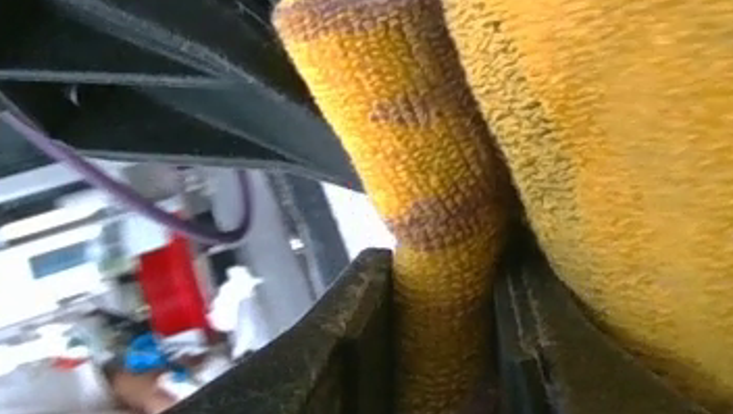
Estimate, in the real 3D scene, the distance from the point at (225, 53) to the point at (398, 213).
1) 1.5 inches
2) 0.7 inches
1
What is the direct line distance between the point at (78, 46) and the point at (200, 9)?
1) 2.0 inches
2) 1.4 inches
2
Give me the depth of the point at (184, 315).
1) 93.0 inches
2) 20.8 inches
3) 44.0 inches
3
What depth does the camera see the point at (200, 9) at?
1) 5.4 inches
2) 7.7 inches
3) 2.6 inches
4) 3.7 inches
1
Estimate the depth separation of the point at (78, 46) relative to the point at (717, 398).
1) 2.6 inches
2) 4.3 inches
1
